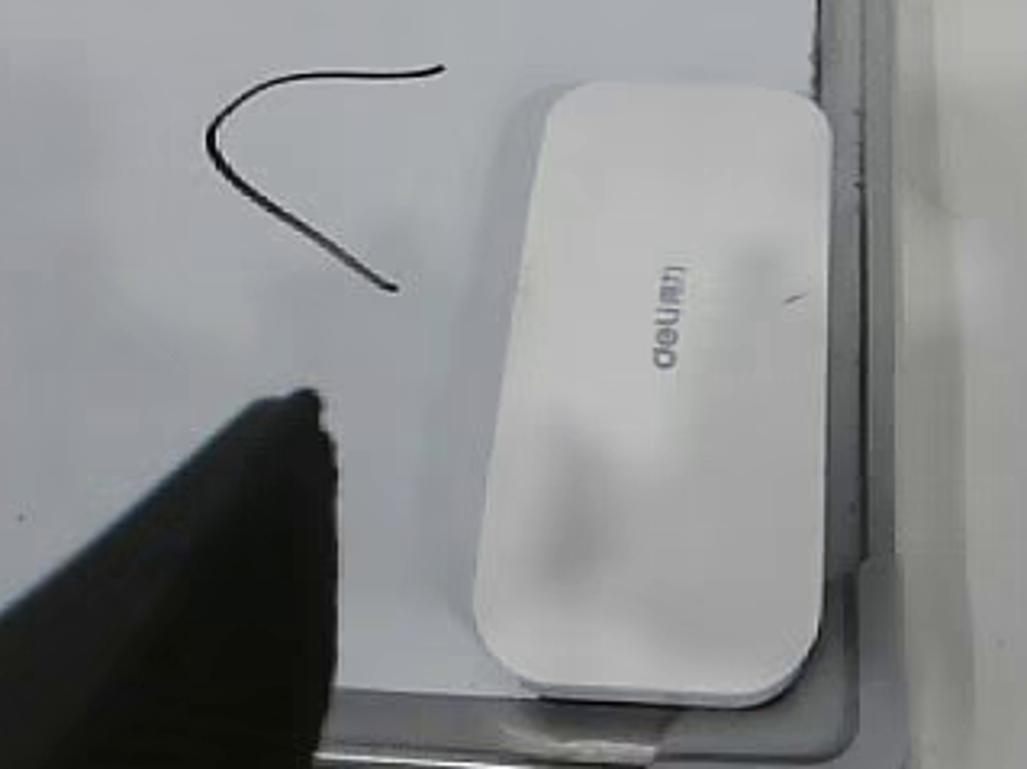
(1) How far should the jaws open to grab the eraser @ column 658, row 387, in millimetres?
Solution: I'd put it at 62 millimetres.
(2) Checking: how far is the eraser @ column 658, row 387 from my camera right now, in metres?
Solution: Estimated at 0.298 metres.
